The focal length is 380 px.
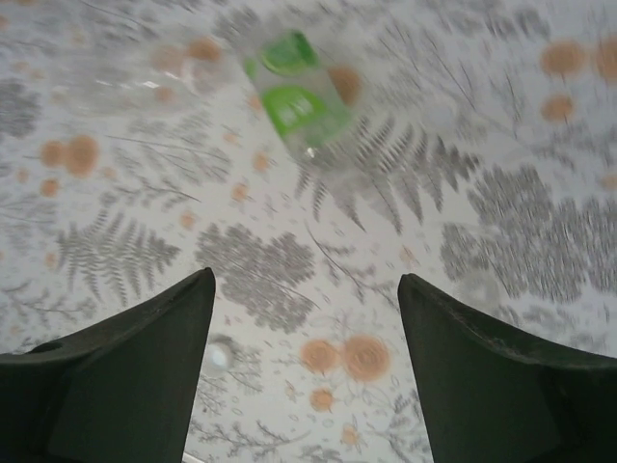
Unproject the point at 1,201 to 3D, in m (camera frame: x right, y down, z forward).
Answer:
(-0.366, -0.034, 0.445)

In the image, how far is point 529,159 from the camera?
0.965ft

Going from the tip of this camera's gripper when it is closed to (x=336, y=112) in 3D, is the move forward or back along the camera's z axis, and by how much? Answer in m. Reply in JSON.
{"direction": "forward", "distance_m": 0.139}

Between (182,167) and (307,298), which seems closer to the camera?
(307,298)

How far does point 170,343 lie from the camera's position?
0.102 meters

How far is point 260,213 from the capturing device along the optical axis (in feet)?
1.162

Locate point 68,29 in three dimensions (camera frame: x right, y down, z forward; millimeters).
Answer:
(-273, -227, 425)

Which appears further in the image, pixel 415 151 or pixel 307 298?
pixel 307 298

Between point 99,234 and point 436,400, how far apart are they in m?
0.399

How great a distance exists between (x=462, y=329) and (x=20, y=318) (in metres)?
0.510

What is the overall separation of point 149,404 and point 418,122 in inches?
11.56

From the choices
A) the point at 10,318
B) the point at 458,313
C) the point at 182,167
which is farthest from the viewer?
the point at 10,318

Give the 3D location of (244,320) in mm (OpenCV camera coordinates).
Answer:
(-62, 85, 356)

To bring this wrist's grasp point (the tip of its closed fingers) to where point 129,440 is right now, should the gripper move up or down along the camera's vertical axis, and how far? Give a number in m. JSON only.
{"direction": "down", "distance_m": 0.026}

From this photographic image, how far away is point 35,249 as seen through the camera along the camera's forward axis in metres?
0.429

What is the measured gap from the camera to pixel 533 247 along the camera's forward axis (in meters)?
0.292

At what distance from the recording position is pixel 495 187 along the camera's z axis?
300 mm

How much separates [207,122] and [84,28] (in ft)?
0.649

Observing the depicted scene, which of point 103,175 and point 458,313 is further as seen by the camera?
point 103,175

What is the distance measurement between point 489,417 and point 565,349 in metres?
0.021

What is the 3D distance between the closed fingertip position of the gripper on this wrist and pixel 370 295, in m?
0.187

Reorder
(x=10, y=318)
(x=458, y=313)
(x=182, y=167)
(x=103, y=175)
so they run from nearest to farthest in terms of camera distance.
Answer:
(x=458, y=313) < (x=182, y=167) < (x=103, y=175) < (x=10, y=318)

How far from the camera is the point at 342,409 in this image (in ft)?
1.075

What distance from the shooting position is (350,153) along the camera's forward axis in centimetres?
33.3

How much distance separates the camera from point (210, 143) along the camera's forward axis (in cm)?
37.1

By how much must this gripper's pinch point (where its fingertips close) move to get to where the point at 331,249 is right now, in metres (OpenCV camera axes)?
(0.020, -0.002, 0.186)

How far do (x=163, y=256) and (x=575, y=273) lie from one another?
1.186ft
